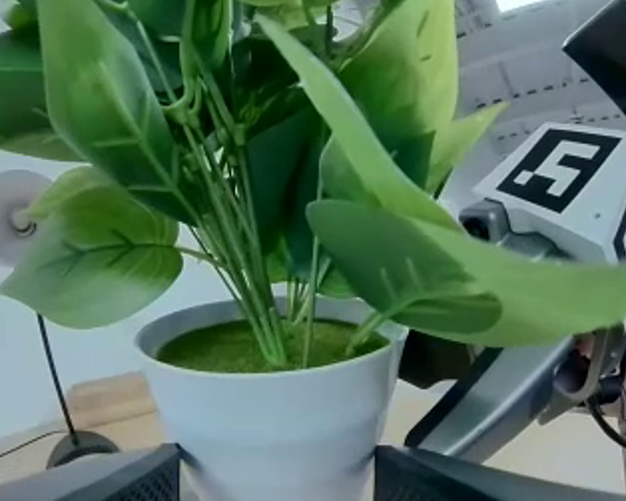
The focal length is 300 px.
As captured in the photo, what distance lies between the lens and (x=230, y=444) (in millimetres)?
62

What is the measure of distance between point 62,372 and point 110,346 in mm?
133

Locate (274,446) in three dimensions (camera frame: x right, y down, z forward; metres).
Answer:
(-0.008, 0.047, 0.062)

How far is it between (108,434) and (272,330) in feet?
1.96

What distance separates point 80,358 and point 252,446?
2.459 feet

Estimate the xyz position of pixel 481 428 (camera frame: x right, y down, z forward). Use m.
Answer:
(0.061, 0.059, 0.089)

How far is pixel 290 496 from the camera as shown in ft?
0.22

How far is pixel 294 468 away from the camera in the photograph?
2.53 inches

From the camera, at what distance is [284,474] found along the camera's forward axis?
6.4 cm

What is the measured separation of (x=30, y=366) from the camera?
461mm

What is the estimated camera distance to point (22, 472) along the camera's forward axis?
274 millimetres

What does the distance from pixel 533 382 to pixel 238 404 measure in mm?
106

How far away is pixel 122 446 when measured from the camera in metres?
0.39

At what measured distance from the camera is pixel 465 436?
0.290ft

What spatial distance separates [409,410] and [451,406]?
0.45 metres

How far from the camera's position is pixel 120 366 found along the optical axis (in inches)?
24.33

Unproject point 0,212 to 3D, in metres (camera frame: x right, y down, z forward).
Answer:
(-0.392, -0.070, 0.272)
